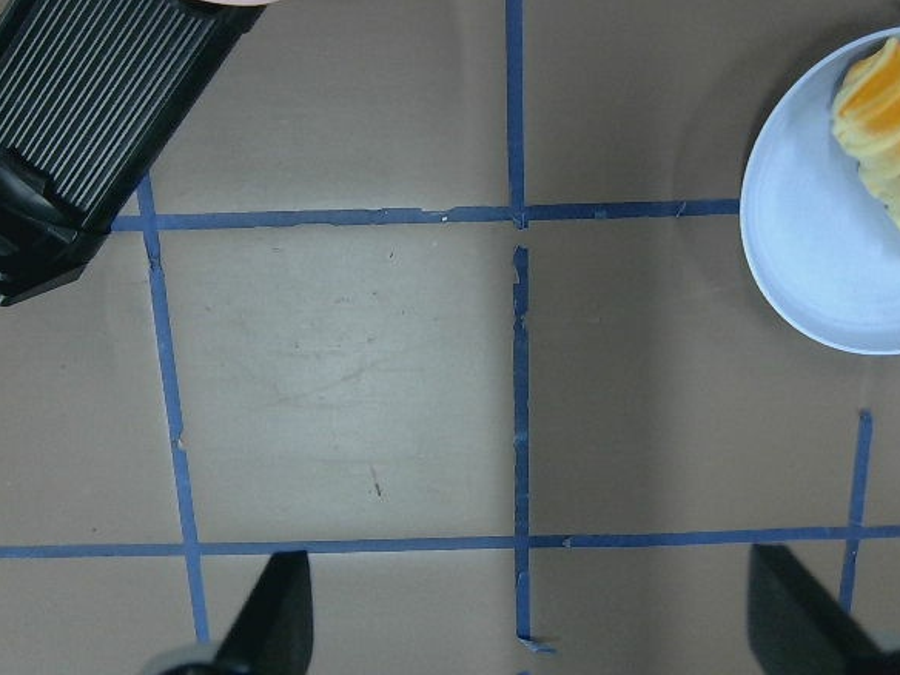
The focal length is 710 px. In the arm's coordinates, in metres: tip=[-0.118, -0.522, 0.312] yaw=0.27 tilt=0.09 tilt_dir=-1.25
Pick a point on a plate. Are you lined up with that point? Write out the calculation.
Plate: at (831, 262)
Where the gripper would land: (487, 299)
Offset right in the image ≈ 0.222 m
Offset up in the image ≈ 0.020 m
Image right, in the arm's axes = (cos(yaw), sin(yaw)) = (cos(0.27), sin(0.27)) = (0.964, 0.267)
Image up, in the arm's axes = (-sin(yaw), cos(yaw)) = (-0.267, 0.964)
Move = offset right × image right + offset up × image up = 0.222 × (0.964, 0.267) + 0.020 × (-0.267, 0.964) = (0.209, 0.079) m
Goal = tip + move = (-0.118, -0.522) + (0.209, 0.079) = (0.091, -0.443) m
Distance to move = √(0.209² + 0.079²) = 0.223 m
Lined up (within 0.02 m)? 0.223 ≥ 0.02, so no
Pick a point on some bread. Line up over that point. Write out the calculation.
Bread: at (893, 104)
Where the gripper would land: (487, 299)
Offset right in the image ≈ 0.227 m
Offset up in the image ≈ 0.117 m
Image right, in the arm's axes = (cos(yaw), sin(yaw)) = (cos(0.27), sin(0.27)) = (0.964, 0.267)
Image up, in the arm's axes = (-sin(yaw), cos(yaw)) = (-0.267, 0.964)
Move = offset right × image right + offset up × image up = 0.227 × (0.964, 0.267) + 0.117 × (-0.267, 0.964) = (0.188, 0.173) m
Goal = tip + move = (-0.118, -0.522) + (0.188, 0.173) = (0.070, -0.349) m
Distance to move = √(0.188² + 0.173²) = 0.255 m
Lined up before the move (within 0.02 m)? 0.255 ≥ 0.02, so no
